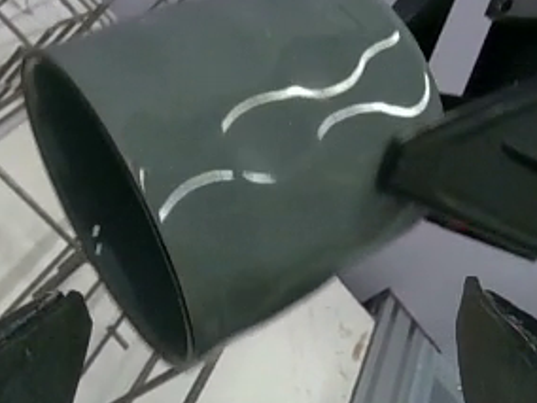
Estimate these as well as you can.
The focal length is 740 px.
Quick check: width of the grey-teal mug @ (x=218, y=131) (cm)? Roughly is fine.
8cm
